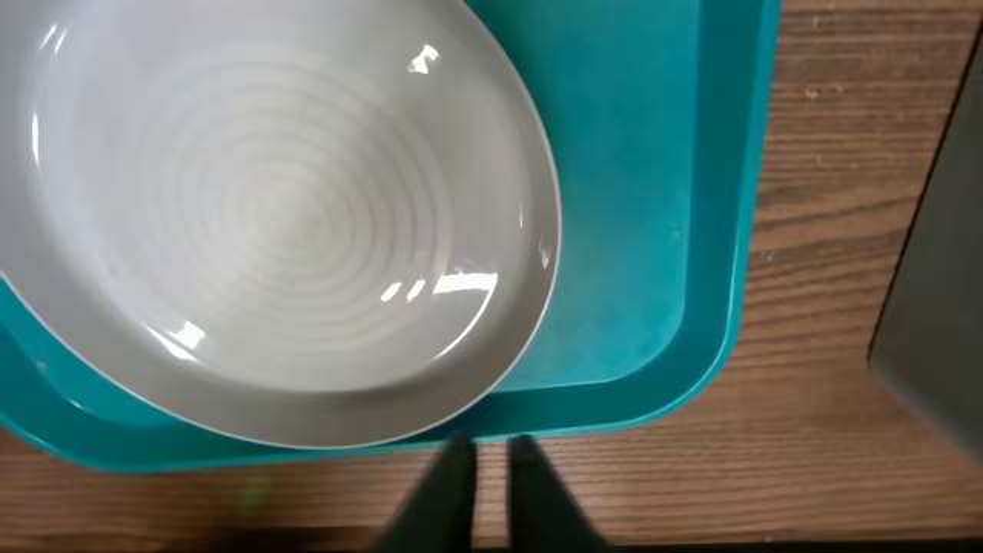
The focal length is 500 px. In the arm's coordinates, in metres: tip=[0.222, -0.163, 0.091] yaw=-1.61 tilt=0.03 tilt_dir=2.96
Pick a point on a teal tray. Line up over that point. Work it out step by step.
Teal tray: at (647, 69)
Going straight down, the gripper lands at: (492, 245)
Error right in the image: about 0.048 m
Error up in the image: about 0.060 m
Image right, in the arm's axes = (cos(yaw), sin(yaw)) = (cos(-1.61), sin(-1.61)) = (-0.039, -0.999)
Image up, in the arm's axes = (-sin(yaw), cos(yaw)) = (0.999, -0.039)
Move = error right * image right + error up * image up = 0.048 * (-0.039, -0.999) + 0.060 * (0.999, -0.039) = (0.058, -0.050) m
New position = tip + move = (0.222, -0.163) + (0.058, -0.050) = (0.280, -0.213) m
Distance to move = sqrt(0.058^2 + (-0.050)^2) = 0.077 m
Lined up already (within 0.02 m)? 0.077 >= 0.02, so no
